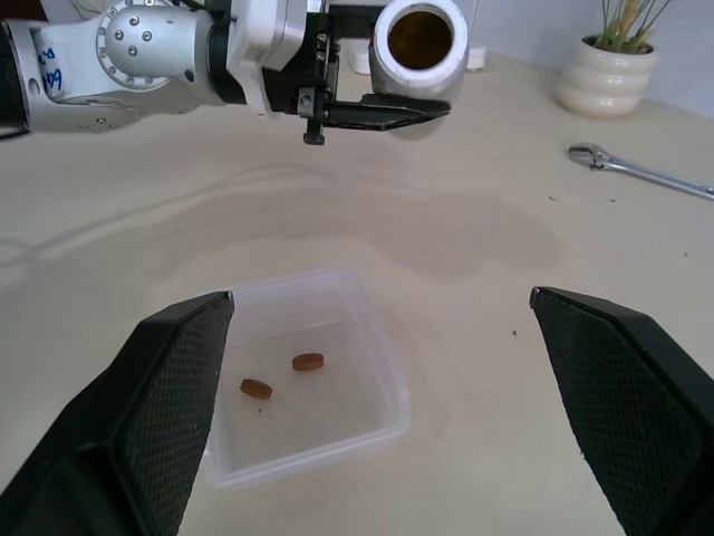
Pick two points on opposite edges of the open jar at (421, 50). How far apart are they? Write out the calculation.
Physical size: about 4.7 cm
Edges: (369, 50), (468, 50)
Size in the image = 468 - 369 = 99 px
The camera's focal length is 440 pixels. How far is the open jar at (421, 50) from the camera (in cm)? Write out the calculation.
Depth = focal length * physical size / size in the image = 440 * 4.7 / 99 = 20.9 cm
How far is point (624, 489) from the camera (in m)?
0.070
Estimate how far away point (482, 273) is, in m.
0.323
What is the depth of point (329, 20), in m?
0.227
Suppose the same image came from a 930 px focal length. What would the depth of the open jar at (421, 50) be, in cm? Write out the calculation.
Depth = focal length * physical size / size in the image = 930 * 4.7 / 99 = 44.2 cm
